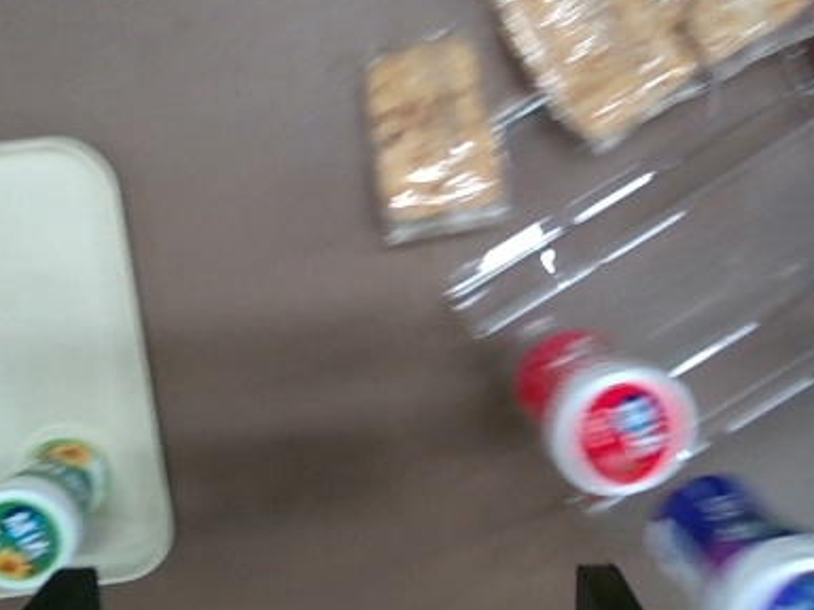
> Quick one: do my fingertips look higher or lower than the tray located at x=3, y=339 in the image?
lower
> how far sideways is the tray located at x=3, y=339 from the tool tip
22.1 cm left
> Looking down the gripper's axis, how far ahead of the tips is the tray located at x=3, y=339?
31.7 cm
